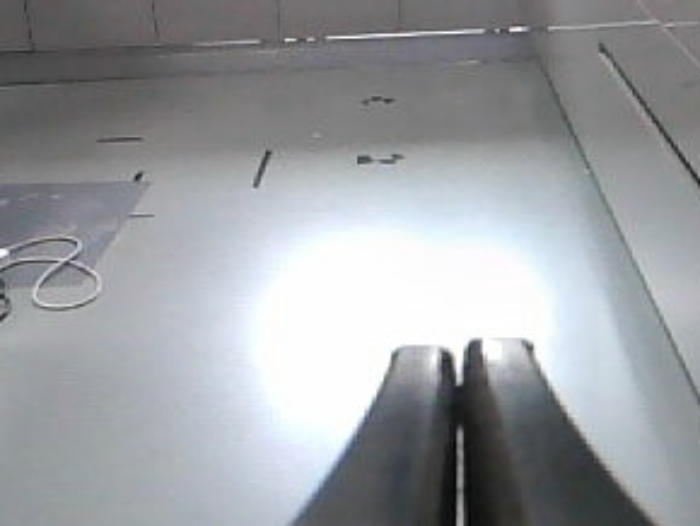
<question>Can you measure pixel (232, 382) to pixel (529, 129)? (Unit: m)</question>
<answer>1.48</answer>
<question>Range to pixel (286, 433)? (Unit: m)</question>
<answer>1.91</answer>
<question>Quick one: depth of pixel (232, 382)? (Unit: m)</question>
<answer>2.07</answer>
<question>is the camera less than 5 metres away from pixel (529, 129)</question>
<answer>Yes</answer>
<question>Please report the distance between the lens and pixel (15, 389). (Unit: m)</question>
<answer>2.11</answer>
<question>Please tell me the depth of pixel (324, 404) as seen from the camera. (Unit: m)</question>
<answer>1.98</answer>
